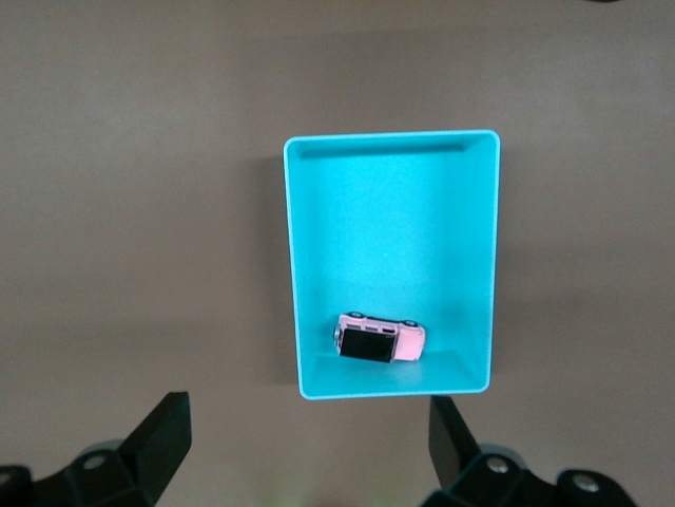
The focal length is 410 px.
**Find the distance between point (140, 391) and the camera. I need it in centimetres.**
Approximately 57.7 cm

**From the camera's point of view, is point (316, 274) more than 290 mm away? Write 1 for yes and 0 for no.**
1

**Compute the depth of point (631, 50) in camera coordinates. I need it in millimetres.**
Approximately 482 mm

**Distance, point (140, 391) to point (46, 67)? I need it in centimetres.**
Approximately 43.4 cm

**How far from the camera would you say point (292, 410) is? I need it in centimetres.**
Approximately 58.6 cm

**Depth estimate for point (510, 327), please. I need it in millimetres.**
Approximately 560 mm

